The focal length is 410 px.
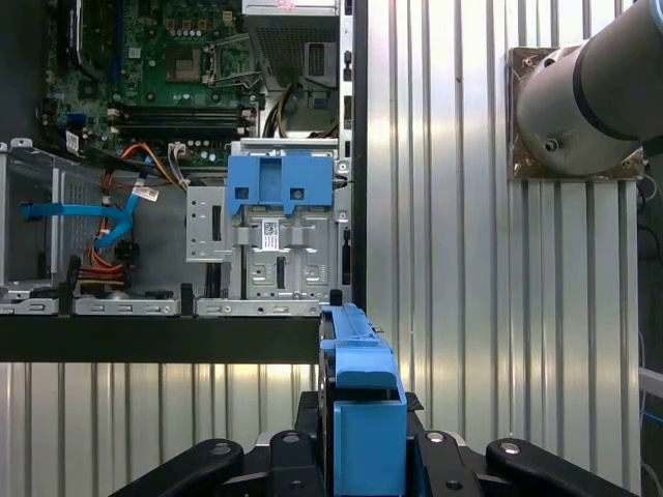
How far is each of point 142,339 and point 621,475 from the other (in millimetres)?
570

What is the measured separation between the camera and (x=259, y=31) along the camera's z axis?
357mm

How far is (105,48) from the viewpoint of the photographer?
1.441 feet

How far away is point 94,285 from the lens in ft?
1.079

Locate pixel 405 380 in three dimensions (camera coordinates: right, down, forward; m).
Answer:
(0.092, 0.153, 0.492)

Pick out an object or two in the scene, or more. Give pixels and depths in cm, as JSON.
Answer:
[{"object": "blue latch", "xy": [281, 186], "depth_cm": 31.9}, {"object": "disk", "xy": [363, 393], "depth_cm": 11.9}]

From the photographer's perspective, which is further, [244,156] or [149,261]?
[149,261]

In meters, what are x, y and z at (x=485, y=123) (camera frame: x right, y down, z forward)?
(0.190, -0.157, 0.497)

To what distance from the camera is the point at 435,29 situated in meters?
0.497

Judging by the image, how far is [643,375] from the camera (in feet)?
3.695

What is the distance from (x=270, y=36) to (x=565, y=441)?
1.831 ft

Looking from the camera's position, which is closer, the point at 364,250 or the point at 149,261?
the point at 364,250

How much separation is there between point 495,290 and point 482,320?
0.040m

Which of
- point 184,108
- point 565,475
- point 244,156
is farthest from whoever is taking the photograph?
point 184,108

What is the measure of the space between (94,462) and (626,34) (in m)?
0.703

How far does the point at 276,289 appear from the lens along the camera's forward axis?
32.7 centimetres

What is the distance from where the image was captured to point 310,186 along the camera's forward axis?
12.55 inches

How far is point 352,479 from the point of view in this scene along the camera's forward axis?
0.111 meters
